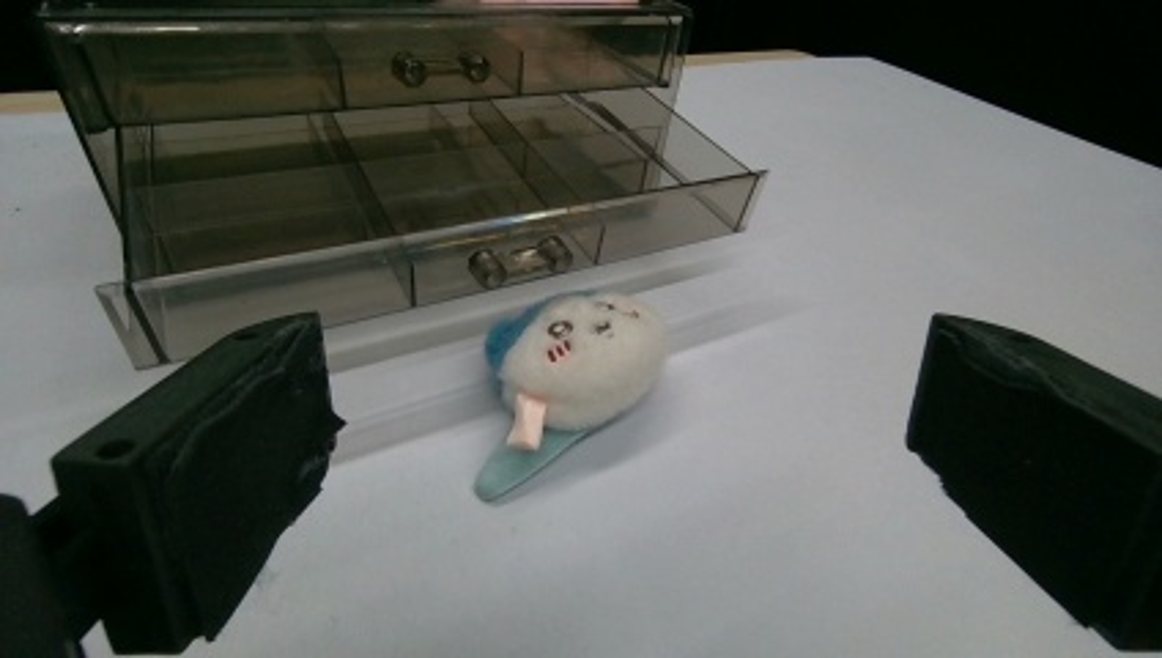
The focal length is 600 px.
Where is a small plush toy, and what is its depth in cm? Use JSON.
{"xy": [574, 352], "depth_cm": 19.1}
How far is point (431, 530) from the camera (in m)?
0.172
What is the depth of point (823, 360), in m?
0.251
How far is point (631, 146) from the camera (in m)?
0.298
